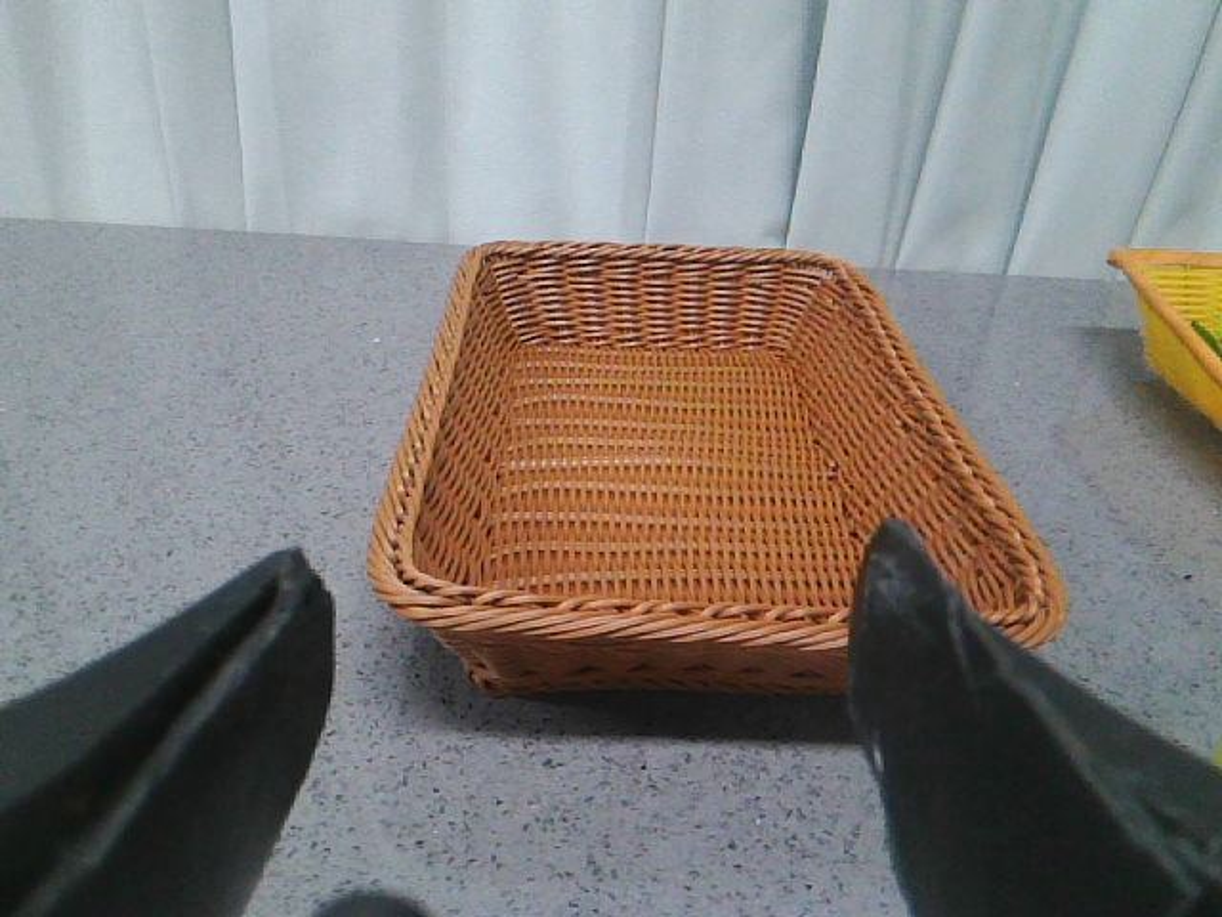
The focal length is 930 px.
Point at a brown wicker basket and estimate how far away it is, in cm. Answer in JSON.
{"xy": [663, 440], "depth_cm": 49.6}
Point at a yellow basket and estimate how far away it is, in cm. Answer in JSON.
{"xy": [1177, 281], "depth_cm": 62.3}
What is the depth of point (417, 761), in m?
0.33
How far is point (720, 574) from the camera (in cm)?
40.7
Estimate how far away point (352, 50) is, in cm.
68.0
